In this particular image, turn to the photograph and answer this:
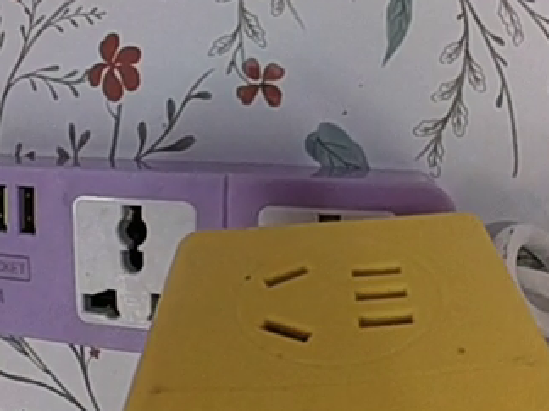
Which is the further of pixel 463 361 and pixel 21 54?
pixel 21 54

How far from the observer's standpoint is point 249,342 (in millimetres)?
78

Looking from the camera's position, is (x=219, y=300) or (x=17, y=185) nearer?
(x=219, y=300)

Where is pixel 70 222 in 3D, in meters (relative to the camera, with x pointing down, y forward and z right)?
(0.005, 0.146, -0.054)

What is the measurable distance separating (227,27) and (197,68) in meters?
0.01

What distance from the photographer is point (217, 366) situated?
0.07m

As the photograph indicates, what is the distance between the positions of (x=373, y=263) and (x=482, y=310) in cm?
2.0

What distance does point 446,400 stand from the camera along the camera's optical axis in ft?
0.21

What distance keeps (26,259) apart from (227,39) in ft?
0.28

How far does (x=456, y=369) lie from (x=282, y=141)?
107 mm

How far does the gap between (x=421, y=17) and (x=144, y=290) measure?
10.7 cm

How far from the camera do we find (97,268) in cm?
14.6

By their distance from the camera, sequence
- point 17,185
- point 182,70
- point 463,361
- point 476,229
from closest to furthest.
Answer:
point 463,361 < point 476,229 < point 17,185 < point 182,70

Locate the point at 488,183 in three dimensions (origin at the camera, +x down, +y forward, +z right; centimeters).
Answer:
(-0.6, 15.9, 6.2)

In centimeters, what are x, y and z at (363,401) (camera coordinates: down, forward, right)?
(2.4, 6.7, 1.0)

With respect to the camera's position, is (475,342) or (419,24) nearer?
(475,342)

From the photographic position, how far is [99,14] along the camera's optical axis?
0.17 metres

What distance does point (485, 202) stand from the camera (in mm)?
160

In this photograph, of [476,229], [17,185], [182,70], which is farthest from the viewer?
[182,70]

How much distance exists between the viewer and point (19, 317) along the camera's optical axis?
0.15 meters

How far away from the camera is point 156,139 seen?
0.563 ft

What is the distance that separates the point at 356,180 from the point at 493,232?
52mm

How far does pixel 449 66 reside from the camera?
0.16 meters
